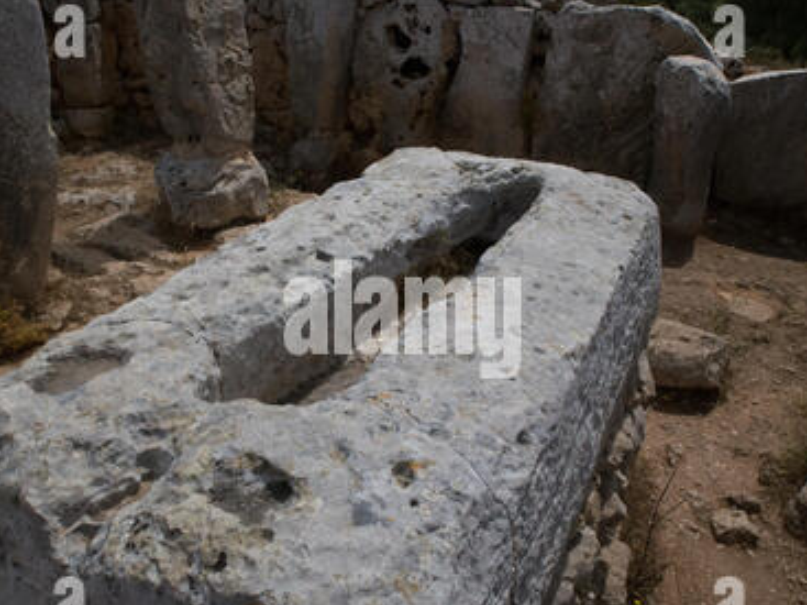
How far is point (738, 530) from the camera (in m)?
2.746
